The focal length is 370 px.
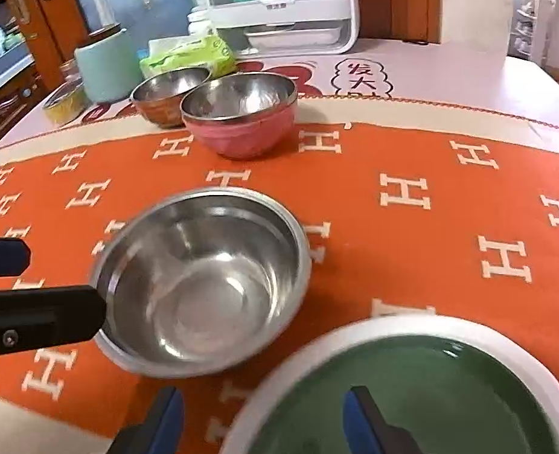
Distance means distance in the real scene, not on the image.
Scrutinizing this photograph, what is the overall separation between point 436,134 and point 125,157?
377mm

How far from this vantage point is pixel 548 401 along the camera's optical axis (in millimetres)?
162

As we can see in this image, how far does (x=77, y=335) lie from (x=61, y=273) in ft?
0.836

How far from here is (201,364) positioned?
0.181m

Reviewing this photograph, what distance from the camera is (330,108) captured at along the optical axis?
0.454 m

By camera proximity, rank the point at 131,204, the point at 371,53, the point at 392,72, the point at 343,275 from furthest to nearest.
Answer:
the point at 371,53 > the point at 392,72 > the point at 131,204 > the point at 343,275

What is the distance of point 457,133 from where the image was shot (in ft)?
1.297

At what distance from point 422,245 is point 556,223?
0.155 m

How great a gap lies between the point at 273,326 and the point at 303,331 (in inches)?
2.10

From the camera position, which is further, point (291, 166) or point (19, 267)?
point (291, 166)

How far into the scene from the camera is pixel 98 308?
108mm

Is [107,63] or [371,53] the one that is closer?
[107,63]

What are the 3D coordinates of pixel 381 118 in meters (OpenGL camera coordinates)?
(0.123, 0.135, -0.426)

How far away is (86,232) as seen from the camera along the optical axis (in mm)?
347

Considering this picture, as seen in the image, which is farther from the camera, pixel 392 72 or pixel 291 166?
pixel 392 72

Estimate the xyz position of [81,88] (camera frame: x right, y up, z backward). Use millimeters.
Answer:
(-362, 280, -593)

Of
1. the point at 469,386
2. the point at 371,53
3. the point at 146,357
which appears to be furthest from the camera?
the point at 371,53

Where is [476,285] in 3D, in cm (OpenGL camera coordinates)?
(14.9, -3.8, -24.8)

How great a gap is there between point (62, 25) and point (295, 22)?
0.602 meters

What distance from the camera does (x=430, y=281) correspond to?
256mm

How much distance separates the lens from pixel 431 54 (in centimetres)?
59.9

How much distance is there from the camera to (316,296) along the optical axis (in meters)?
0.259

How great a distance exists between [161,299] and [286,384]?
124 mm
